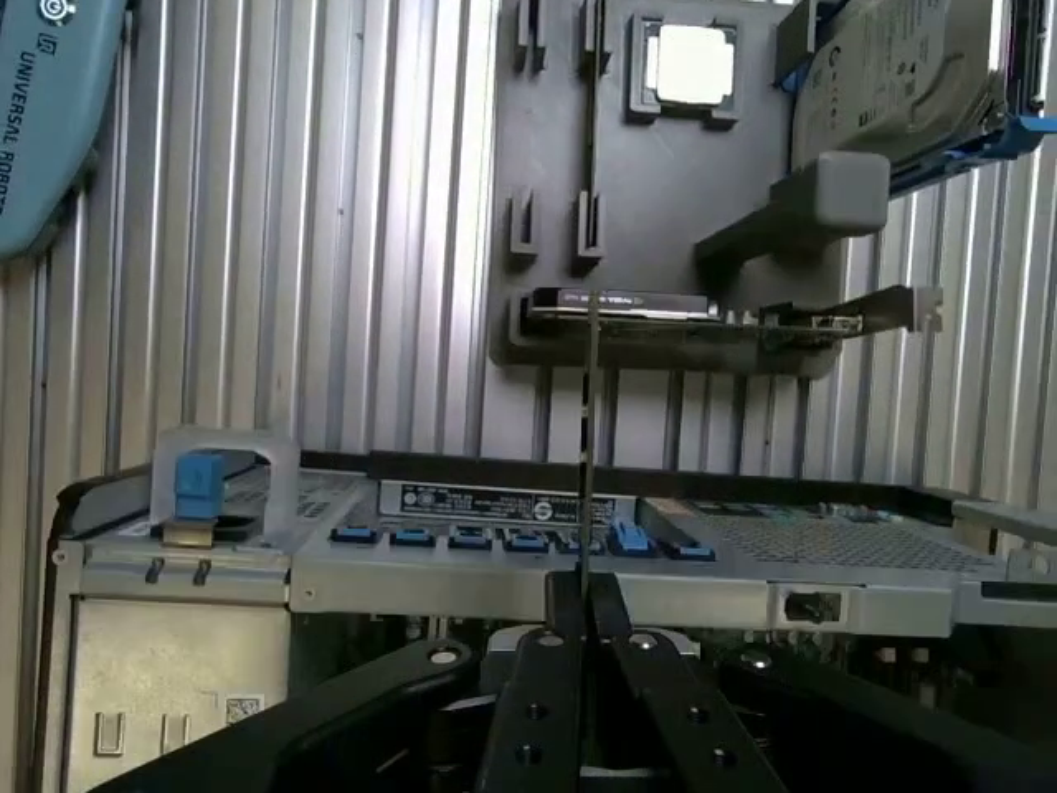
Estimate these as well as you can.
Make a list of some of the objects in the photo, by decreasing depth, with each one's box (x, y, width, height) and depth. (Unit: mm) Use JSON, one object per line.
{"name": "computer processor", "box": [624, 7, 119, 124], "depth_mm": 359}
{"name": "hard drive", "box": [527, 287, 193, 35], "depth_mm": 301}
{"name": "computer processor", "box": [791, 0, 266, 195], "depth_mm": 261}
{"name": "metal server chassis", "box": [38, 453, 1019, 338], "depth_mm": 206}

